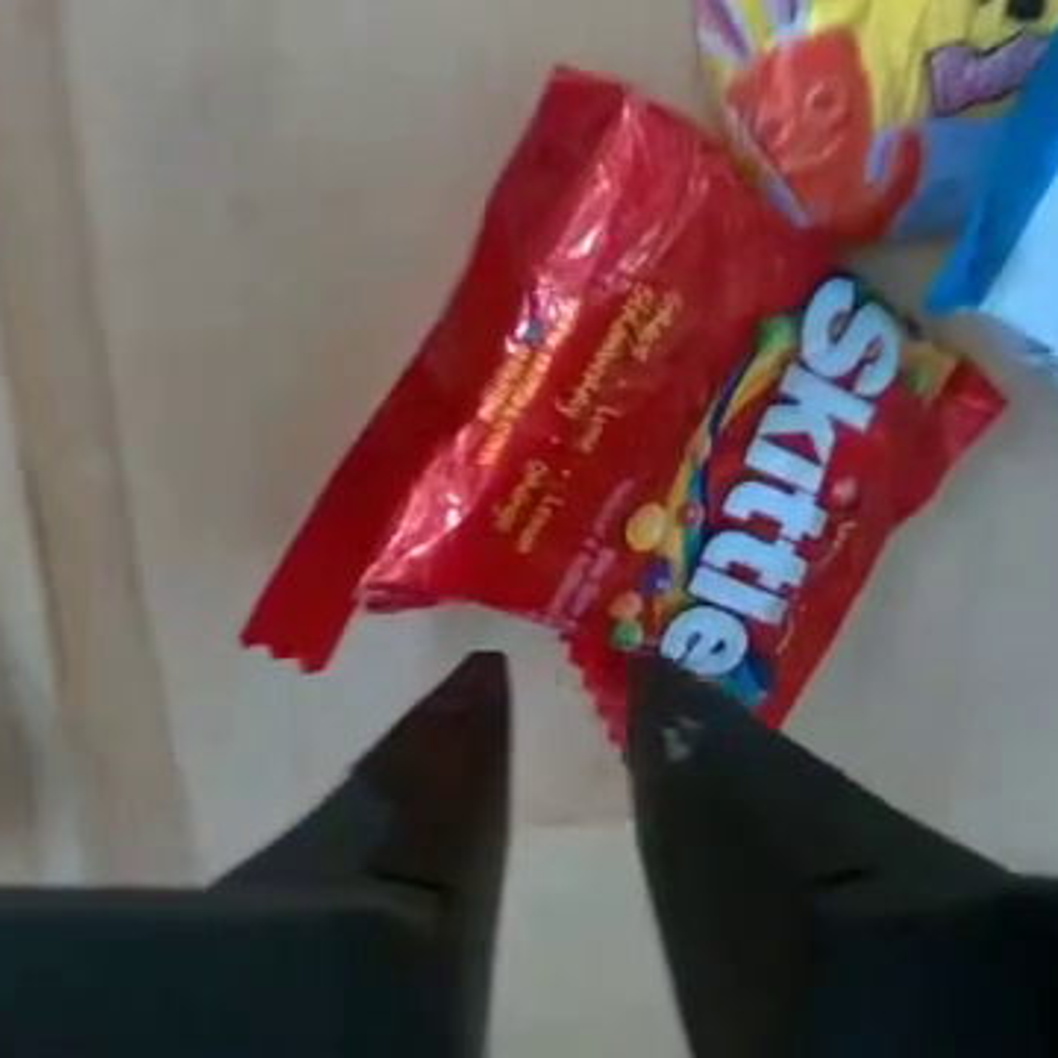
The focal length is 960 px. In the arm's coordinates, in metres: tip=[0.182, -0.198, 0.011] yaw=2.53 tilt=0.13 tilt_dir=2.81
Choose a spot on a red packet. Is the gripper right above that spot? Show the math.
Red packet: at (633, 474)
Where the gripper would land: (567, 676)
Offset right in the picture ~ 0.007 m
Offset up in the picture ~ 0.025 m
Picture right, in the arm's axes = (cos(yaw), sin(yaw)) = (cos(2.53), sin(2.53)) = (-0.819, 0.574)
Picture up, in the arm's axes = (-sin(yaw), cos(yaw)) = (-0.574, -0.819)
Move = offset right * picture right + offset up * picture up = 0.007 * (-0.819, 0.574) + 0.025 * (-0.574, -0.819) = (-0.020, -0.016) m
New position = tip + move = (0.182, -0.198) + (-0.020, -0.016) = (0.162, -0.214) m
Distance to move = sqrt((-0.020)**2 + (-0.016)**2) = 0.026 m
Lined up (within 0.02 m)? 0.026 >= 0.02, so no
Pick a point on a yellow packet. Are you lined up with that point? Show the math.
Yellow packet: at (956, 74)
Where the gripper would land: (567, 676)
Offset right in the picture ~ 0.046 m
Offset up in the picture ~ 0.069 m
Picture right, in the arm's axes = (cos(yaw), sin(yaw)) = (cos(2.53), sin(2.53)) = (-0.819, 0.574)
Picture up, in the arm's axes = (-sin(yaw), cos(yaw)) = (-0.574, -0.819)
Move = offset right * picture right + offset up * picture up = 0.046 * (-0.819, 0.574) + 0.069 * (-0.574, -0.819) = (-0.077, -0.030) m
New position = tip + move = (0.182, -0.198) + (-0.077, -0.030) = (0.105, -0.228) m
Distance to move = sqrt((-0.077)**2 + (-0.030)**2) = 0.083 m
Lined up (within 0.02 m)? 0.083 >= 0.02, so no
